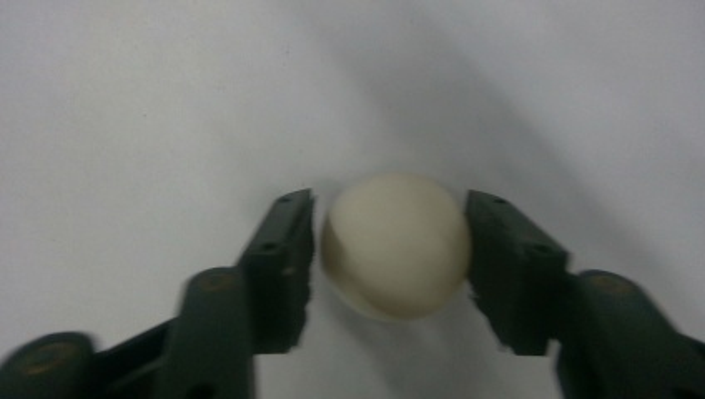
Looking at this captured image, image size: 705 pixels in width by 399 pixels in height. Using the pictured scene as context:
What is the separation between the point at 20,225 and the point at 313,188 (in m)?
0.099

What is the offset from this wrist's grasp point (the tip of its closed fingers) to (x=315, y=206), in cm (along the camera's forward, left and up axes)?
(0.6, 2.1, 0.6)

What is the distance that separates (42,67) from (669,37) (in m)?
0.211

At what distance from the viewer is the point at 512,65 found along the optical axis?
12.1cm

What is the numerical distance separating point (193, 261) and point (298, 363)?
49mm

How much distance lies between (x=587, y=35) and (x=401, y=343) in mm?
122

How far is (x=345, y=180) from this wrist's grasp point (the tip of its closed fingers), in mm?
21

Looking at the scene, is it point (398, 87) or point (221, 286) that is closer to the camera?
point (221, 286)

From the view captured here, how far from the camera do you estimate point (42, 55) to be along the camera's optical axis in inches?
4.72

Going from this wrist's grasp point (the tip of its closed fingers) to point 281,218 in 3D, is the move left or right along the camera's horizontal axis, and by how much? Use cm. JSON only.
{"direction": "left", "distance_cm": 2.5}

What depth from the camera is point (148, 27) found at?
4.73 inches

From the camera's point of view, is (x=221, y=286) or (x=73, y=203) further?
(x=73, y=203)

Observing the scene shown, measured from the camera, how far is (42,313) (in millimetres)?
120

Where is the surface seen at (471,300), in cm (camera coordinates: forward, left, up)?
(12.1, -4.1, -3.4)

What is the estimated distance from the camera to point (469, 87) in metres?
0.121

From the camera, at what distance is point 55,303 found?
12.0cm

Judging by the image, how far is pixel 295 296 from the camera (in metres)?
0.073

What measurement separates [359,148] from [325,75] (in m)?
0.027

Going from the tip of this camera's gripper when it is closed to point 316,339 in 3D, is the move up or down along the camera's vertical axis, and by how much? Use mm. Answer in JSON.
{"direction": "down", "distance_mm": 39}

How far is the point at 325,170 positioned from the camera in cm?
12.1

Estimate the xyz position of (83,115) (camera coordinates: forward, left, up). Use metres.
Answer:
(0.120, 0.090, 0.029)

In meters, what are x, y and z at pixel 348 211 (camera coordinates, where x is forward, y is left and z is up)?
(0.088, 0.001, -0.003)

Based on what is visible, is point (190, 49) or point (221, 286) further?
point (190, 49)

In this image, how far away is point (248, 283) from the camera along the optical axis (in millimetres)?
69

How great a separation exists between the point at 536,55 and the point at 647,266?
0.082 m
